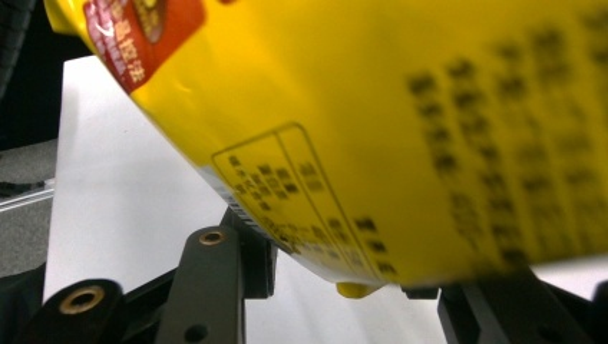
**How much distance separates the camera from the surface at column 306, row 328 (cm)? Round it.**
14cm

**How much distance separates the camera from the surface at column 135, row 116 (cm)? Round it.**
26cm

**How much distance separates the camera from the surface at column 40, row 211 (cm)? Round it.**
102cm

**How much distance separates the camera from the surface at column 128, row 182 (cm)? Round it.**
21cm

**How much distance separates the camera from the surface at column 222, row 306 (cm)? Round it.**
6cm

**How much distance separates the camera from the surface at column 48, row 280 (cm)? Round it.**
16cm

